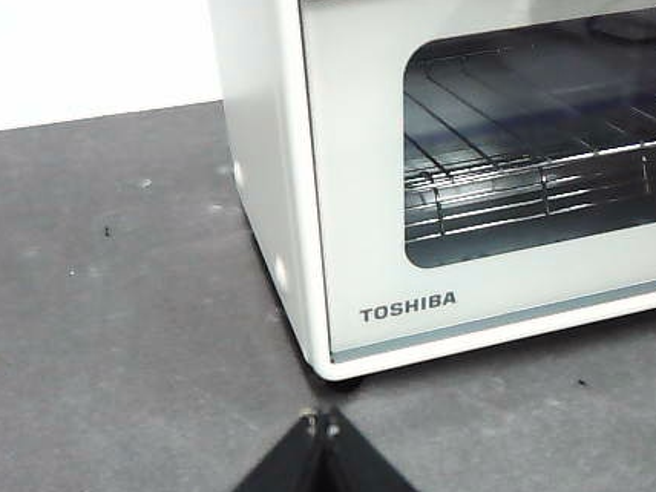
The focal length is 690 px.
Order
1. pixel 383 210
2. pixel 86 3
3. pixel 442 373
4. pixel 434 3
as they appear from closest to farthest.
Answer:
pixel 434 3 < pixel 383 210 < pixel 442 373 < pixel 86 3

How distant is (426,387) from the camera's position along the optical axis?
1.040 feet

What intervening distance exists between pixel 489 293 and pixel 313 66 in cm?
12.2

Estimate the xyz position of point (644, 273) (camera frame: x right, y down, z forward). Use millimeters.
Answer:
(138, 12, 306)

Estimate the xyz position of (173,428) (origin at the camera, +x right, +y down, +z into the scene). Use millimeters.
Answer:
(-69, 81, 305)

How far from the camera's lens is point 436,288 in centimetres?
28.0

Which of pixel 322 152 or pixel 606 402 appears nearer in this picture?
pixel 322 152

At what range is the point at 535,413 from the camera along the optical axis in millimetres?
298

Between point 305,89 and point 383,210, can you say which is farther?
point 383,210

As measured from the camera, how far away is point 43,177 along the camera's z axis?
57.7 cm

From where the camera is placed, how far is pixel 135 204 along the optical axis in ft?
1.700

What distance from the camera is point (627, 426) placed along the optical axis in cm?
28.6

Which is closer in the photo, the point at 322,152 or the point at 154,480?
the point at 322,152

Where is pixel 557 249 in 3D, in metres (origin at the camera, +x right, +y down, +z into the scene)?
(0.094, 0.001, 0.286)

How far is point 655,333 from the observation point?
34.0 centimetres

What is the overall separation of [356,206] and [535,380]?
0.130 meters

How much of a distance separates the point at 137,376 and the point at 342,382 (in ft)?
0.335

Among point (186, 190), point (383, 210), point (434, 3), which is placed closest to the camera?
point (434, 3)

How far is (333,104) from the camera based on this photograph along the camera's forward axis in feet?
0.764

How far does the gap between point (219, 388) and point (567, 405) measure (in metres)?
0.158

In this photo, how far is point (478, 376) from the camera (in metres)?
0.321

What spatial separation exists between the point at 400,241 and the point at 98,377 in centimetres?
17.4

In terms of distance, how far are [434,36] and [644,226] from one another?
5.12 inches
